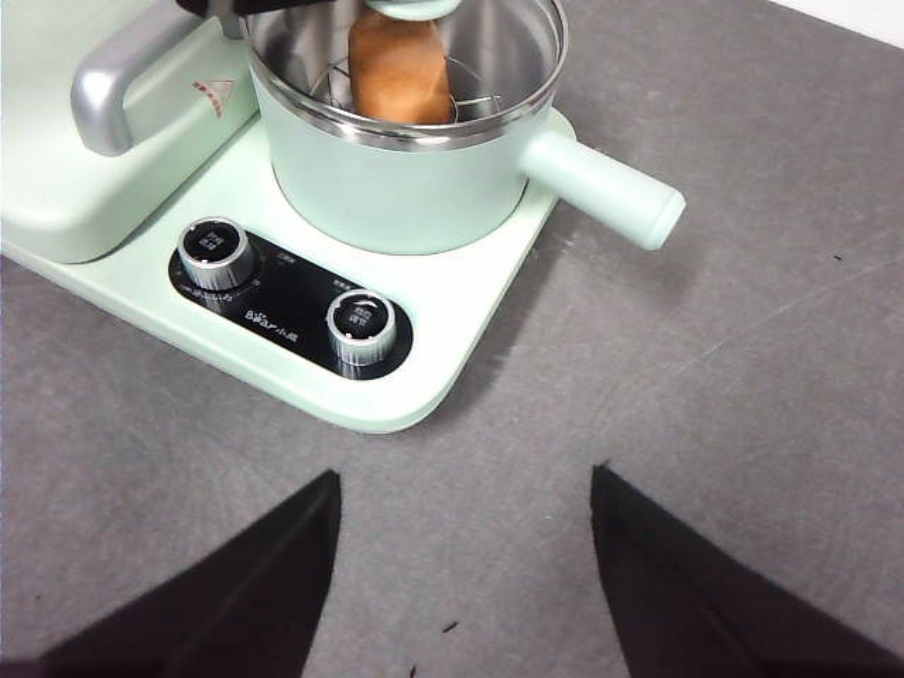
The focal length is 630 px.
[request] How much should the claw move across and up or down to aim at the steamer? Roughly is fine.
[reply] Needs 3 cm left and 3 cm up to point at the steamer.
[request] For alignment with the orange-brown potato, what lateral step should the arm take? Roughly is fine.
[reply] 3 cm left to line up with the orange-brown potato.
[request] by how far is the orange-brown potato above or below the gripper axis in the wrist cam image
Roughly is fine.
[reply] 8 cm up in the wrist view.
